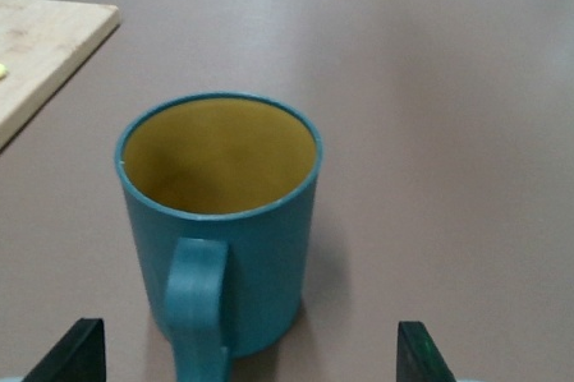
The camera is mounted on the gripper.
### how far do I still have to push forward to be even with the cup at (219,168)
80 mm

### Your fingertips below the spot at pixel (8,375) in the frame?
no

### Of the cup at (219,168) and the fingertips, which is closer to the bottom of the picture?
the fingertips

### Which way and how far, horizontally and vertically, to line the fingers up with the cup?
left: 21 mm / up: 43 mm

